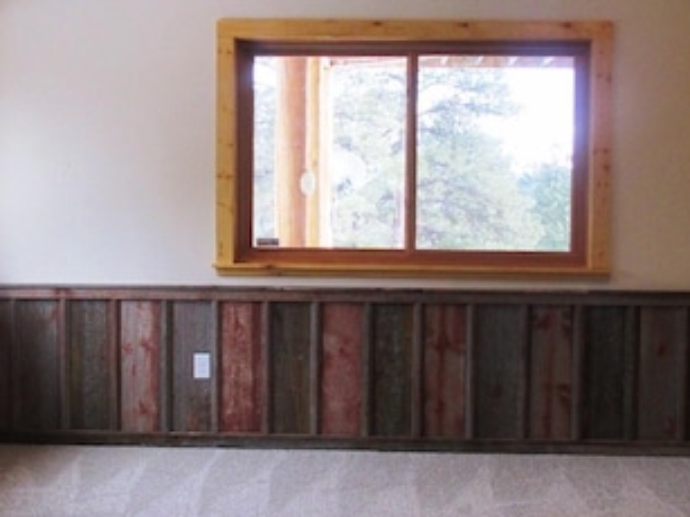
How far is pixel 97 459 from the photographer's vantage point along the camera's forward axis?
14.9ft

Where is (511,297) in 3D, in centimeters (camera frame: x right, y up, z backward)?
(83, -20, -479)

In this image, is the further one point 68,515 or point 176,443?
point 176,443

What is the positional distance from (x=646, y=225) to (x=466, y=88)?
1.14 metres

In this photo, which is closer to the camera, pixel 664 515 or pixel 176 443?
pixel 664 515

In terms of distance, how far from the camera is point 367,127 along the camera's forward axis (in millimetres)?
4877

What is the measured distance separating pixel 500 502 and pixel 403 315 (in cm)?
113

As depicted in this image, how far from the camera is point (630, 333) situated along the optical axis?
15.8 feet

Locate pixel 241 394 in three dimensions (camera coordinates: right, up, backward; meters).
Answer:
(-0.53, -0.70, -4.82)

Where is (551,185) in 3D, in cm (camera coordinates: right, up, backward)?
(106, 38, -488)

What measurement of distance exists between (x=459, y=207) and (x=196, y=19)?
166 centimetres

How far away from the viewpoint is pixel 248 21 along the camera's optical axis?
186 inches

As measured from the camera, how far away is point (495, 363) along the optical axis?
482cm

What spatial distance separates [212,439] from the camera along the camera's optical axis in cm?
480

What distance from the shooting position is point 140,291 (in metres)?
4.79

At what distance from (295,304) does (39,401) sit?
142cm

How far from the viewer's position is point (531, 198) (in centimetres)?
489

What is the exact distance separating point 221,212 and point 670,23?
2440 millimetres

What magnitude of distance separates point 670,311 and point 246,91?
7.98 ft

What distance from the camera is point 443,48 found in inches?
189

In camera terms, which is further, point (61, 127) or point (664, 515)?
point (61, 127)
